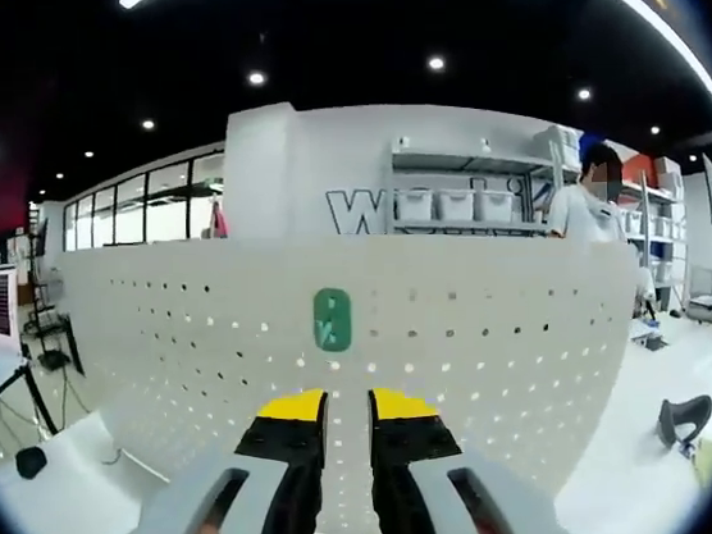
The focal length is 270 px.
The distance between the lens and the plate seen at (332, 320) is 0.178 m.
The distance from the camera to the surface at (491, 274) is 0.162 m.
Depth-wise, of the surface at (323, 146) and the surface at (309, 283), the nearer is the surface at (309, 283).
